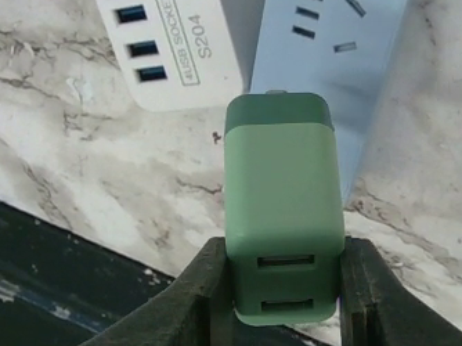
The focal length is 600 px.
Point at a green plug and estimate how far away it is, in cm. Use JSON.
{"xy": [284, 208], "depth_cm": 13.0}
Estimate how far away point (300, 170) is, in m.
0.135
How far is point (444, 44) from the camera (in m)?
0.208
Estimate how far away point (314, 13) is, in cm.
18.8
